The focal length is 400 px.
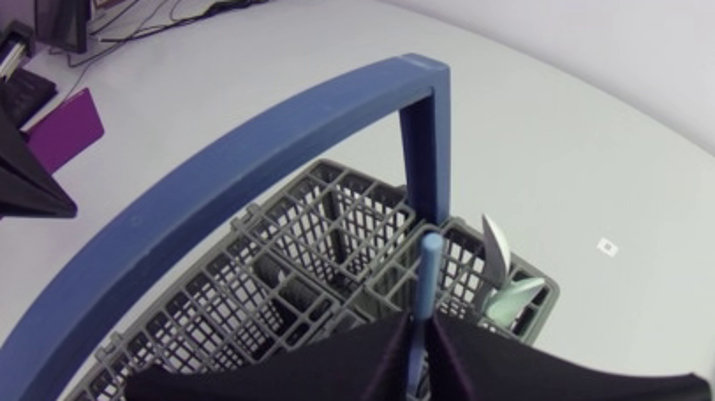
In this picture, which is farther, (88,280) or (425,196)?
(425,196)

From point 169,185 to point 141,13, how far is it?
1165mm

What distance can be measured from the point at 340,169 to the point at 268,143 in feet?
0.432

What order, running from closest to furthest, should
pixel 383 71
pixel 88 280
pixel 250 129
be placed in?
pixel 88 280, pixel 250 129, pixel 383 71

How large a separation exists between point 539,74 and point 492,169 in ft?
0.744

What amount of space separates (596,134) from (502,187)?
0.163 metres

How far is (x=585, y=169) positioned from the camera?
0.372 meters

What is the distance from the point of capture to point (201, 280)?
186mm

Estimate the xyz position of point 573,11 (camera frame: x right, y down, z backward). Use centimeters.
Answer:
(29.2, -27.4, -45.9)

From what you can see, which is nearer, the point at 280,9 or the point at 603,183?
the point at 603,183

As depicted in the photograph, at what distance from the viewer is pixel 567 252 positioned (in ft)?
1.007

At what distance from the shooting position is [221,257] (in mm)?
193

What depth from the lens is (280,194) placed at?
209 mm

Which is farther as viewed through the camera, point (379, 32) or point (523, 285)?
point (379, 32)

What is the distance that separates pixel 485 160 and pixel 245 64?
40.4 centimetres

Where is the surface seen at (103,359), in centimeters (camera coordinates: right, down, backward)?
(-12.2, 7.1, -14.9)

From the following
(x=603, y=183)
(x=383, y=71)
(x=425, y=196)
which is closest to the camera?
(x=383, y=71)

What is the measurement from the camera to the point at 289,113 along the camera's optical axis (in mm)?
97

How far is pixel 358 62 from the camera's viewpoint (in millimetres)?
553

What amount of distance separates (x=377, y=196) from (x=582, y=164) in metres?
0.283

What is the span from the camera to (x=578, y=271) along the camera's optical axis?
0.958 feet

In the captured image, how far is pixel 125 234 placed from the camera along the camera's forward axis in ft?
0.239

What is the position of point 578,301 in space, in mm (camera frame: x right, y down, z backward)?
(172, 81, -274)
